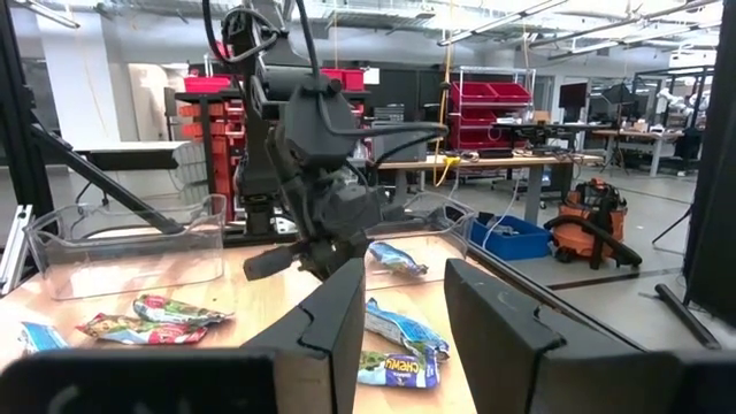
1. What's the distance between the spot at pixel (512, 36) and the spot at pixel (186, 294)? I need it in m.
It comes to 5.84 m.
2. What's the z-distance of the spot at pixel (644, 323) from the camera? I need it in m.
Around 2.05 m.
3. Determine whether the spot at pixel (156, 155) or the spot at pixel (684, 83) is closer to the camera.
The closer one is the spot at pixel (156, 155).
